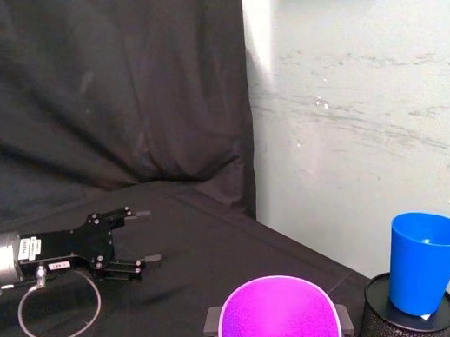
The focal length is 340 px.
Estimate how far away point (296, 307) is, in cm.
16.6
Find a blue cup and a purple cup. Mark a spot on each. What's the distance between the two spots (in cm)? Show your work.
Blue cup: at (412, 282), depth ≈ 29.8 cm
Purple cup: at (279, 326), depth ≈ 17.0 cm
Difference across the image ≈ 12.7 cm
Depth difference = 29.8 - 17.0 = 12.8 cm
Straight-line distance = √(difference across the image² + depth difference²) = √(12.7² + 12.8²) = 18.0 cm
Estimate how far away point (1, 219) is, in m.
0.698
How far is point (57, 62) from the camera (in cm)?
65.7
